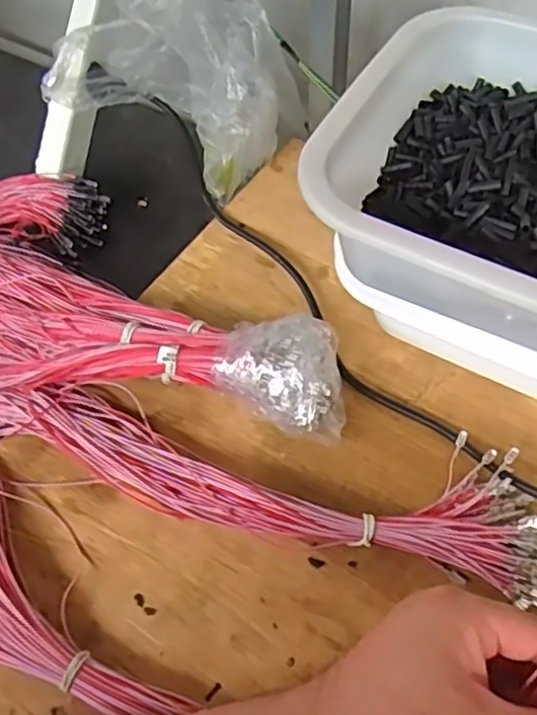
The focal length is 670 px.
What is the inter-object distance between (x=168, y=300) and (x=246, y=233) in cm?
9.0

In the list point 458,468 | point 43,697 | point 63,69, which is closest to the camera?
point 43,697

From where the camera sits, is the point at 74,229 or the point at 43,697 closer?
the point at 43,697

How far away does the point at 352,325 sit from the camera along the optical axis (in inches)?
19.94

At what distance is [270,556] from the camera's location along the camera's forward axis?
41.6 cm

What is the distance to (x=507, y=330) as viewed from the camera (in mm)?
364

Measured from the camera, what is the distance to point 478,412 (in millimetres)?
462

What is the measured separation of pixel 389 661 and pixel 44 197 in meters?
0.51

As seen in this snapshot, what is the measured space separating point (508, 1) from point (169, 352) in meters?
0.38

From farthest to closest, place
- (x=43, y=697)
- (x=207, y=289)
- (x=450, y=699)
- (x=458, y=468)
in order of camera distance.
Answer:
1. (x=207, y=289)
2. (x=458, y=468)
3. (x=43, y=697)
4. (x=450, y=699)

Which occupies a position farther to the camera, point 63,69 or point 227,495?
point 63,69

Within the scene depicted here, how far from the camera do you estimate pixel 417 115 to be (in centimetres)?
45.4

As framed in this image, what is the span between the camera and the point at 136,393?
477 millimetres

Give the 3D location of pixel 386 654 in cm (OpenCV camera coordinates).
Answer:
(5.4, 13.6, 30.7)

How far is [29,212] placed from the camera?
63.9 centimetres

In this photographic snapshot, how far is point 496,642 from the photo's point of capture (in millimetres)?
314

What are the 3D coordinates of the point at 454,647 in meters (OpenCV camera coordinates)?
(0.084, 0.131, 0.302)

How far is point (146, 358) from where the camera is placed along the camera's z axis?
0.45m

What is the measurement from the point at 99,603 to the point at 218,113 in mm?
395

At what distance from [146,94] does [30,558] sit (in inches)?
17.24

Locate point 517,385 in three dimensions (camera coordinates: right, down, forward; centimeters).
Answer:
(17.7, 2.0, 47.0)

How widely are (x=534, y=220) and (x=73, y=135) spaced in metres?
0.45

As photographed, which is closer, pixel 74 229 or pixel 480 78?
pixel 480 78
